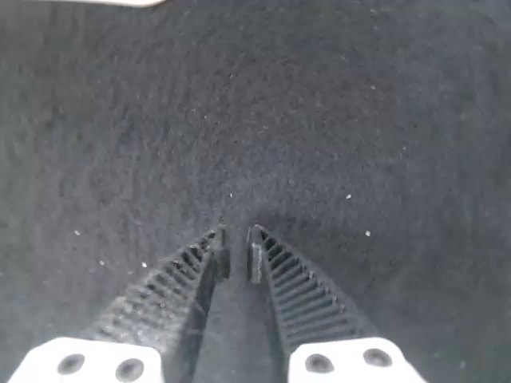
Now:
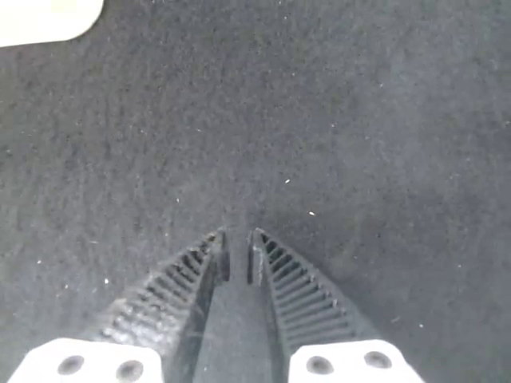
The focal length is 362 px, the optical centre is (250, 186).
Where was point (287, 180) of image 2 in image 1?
[350, 194]
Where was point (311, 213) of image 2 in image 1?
[370, 233]
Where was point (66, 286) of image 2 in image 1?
[102, 263]
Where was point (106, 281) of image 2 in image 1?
[144, 265]
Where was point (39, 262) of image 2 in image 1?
[77, 233]
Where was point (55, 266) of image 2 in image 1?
[93, 240]
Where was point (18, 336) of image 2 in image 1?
[43, 305]
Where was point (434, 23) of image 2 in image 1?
out of view
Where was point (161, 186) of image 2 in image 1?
[217, 177]
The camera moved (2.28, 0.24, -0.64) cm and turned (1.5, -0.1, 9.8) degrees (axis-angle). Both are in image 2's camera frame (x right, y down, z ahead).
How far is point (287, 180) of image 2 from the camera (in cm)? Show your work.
Same point in image 1: (350, 194)
Lens distortion: small
Corrected for the turn = (350, 194) rotated by (-1.5, 0.1, -9.8) degrees = (351, 186)
Disparity in x = 351 - 287 = 64 px
Pixels from centre = 351 - 250 = 101 px
Depth = (focal length · move right - pixels from centre · move ahead) / disparity = (362 · 2.28 - 101 · (-0.64)) / 64 = (825.36 - (-64.64)) / 64 = 890 / 64 = 13.9 cm
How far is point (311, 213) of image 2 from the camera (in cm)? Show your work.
Same point in image 1: (370, 233)
Lens distortion: small
Corrected for the turn = (370, 233) rotated by (-1.5, 0.1, -9.8) degrees = (378, 221)
Disparity in x = 378 - 311 = 67 px
Pixels from centre = 378 - 250 = 128 px
Depth = (focal length · move right - pixels from centre · move ahead) / disparity = (362 · 2.28 - 128 · (-0.64)) / 67 = (825.36 - (-81.92)) / 67 = 907.28 / 67 = 13.5 cm
